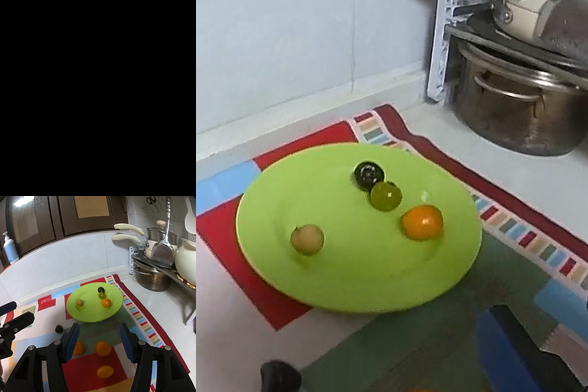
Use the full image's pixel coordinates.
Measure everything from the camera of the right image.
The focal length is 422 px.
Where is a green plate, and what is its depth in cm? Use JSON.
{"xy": [335, 280], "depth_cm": 33.4}
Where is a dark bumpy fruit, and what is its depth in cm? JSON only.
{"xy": [280, 379], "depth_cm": 25.2}
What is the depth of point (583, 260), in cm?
35.3
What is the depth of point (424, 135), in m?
0.526
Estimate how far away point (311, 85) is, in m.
0.472
